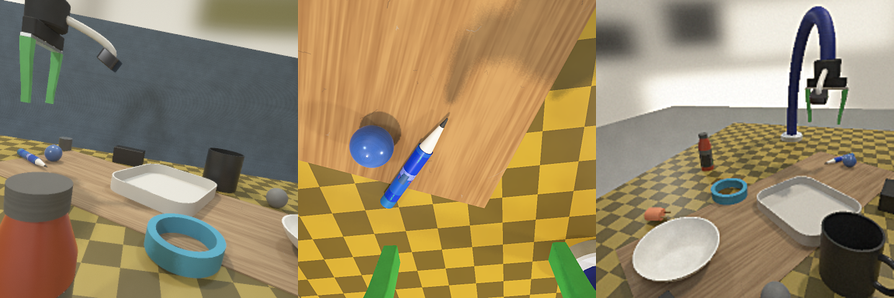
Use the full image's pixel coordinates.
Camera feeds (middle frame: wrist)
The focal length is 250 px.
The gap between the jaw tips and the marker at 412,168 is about 133 mm.
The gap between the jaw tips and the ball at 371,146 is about 128 mm.
